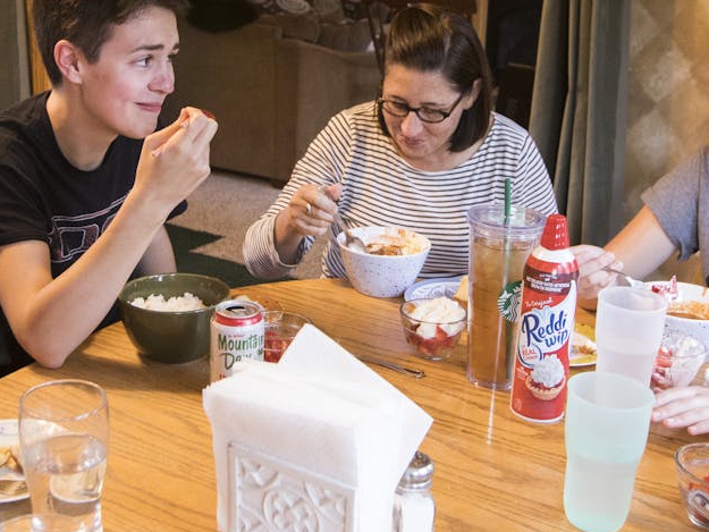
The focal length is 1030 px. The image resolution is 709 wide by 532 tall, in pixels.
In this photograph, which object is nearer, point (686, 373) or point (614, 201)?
point (686, 373)

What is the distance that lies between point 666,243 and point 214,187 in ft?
13.1

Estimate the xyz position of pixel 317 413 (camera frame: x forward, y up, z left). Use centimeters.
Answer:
(96, -14, 3)

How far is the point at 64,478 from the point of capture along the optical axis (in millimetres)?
1113

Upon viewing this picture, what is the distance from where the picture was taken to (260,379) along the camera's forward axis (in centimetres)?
103

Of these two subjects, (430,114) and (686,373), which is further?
(430,114)

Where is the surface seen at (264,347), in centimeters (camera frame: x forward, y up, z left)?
(151, -12, 13)

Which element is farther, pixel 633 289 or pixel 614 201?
pixel 614 201

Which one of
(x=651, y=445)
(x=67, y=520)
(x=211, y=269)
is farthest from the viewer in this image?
(x=211, y=269)

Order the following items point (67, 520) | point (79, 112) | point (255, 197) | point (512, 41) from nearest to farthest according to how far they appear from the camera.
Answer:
1. point (67, 520)
2. point (79, 112)
3. point (255, 197)
4. point (512, 41)

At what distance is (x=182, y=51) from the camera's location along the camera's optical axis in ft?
19.7

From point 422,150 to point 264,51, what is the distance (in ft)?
11.9

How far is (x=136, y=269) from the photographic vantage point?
216 cm

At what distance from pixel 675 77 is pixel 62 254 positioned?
208 centimetres

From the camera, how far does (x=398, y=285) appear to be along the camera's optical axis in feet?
6.21

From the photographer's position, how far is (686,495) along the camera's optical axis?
1180mm

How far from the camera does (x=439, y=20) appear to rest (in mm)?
2159

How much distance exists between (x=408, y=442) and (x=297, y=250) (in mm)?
1125

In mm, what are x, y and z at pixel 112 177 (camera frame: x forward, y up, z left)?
(1991, 168, 461)

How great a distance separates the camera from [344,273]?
2.13 meters

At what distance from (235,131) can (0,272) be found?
433 cm

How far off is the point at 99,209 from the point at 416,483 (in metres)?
1.11

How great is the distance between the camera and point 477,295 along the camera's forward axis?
151 centimetres
